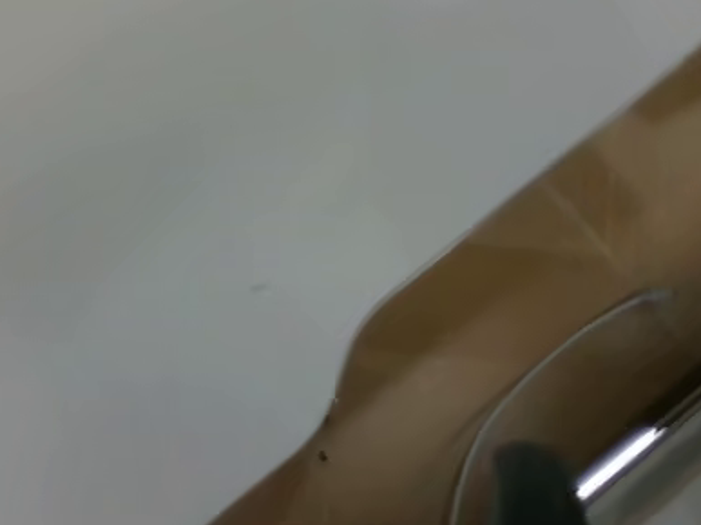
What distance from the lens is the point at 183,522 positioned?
405 mm

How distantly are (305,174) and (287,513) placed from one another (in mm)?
847

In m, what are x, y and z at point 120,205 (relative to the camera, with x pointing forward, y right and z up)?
(0.424, -0.088, 0.022)

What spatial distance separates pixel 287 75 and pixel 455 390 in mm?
852

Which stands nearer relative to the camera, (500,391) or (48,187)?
(48,187)

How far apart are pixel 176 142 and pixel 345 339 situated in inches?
3.95

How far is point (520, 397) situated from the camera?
1.26m

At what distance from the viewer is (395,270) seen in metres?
0.42

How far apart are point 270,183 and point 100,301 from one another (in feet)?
0.26

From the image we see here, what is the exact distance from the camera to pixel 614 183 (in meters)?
1.33

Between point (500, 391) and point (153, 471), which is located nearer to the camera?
point (153, 471)

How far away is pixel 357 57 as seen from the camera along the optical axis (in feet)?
1.42

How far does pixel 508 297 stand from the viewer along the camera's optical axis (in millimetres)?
1284

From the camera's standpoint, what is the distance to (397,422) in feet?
4.04

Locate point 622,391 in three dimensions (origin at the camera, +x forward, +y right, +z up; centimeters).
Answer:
(128.2, 31.3, -15.0)

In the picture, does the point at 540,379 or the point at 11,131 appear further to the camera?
the point at 540,379

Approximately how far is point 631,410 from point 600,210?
0.777 ft

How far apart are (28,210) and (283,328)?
0.11 m

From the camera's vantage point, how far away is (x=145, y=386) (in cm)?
41.3

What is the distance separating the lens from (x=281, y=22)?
435 millimetres

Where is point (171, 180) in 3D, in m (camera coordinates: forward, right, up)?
(0.425, -0.069, 0.032)
